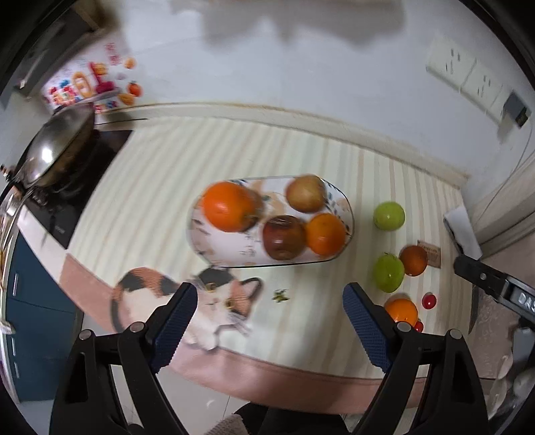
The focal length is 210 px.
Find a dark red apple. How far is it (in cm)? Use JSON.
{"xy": [283, 237], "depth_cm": 27.4}
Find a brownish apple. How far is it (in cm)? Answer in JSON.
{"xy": [306, 193], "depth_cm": 30.5}
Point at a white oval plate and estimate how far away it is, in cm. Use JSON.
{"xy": [214, 247], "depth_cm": 32.6}
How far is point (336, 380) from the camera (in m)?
0.246
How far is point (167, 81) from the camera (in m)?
0.383
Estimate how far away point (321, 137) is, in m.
0.442
